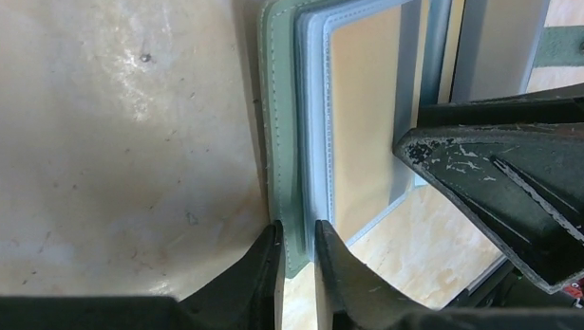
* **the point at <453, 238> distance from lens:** 28.9 centimeters
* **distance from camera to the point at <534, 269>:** 15.3 centimeters
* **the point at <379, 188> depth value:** 17.5 centimeters
